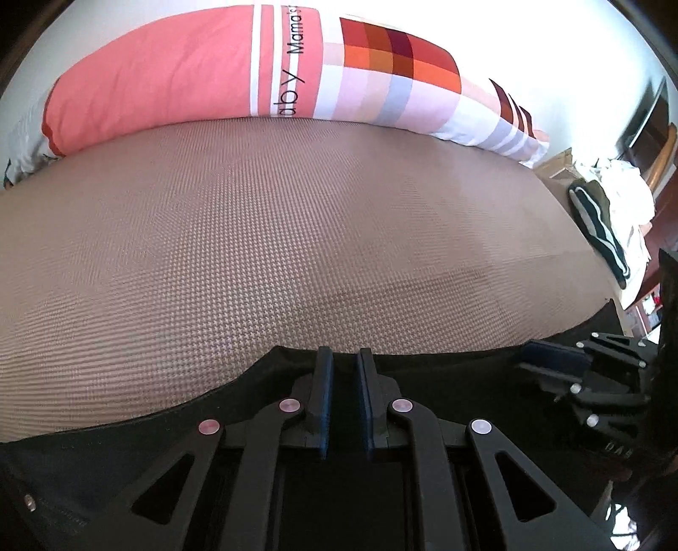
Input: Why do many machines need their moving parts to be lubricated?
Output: Lubrication reduces friction and wear between parts that rub together.
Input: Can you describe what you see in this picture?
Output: Black gripper fingers are over dark fabric lying on a brownish, finely checked surface, with a pink, striped and patchwork cushion or pillow at the far side and some folded cloth off to the right.
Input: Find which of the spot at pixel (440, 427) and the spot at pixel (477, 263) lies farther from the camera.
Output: The spot at pixel (477, 263)
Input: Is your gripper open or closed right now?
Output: Slightly open.
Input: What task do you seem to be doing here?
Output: Handling a dark piece of fabric, perhaps a garment.
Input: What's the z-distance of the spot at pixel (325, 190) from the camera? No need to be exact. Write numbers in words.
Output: Two hundred eight millimetres
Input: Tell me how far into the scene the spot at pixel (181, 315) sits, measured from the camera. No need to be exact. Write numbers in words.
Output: One hundred twenty-six millimetres
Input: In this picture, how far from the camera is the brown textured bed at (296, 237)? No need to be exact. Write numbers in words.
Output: One hundred seventy-four millimetres
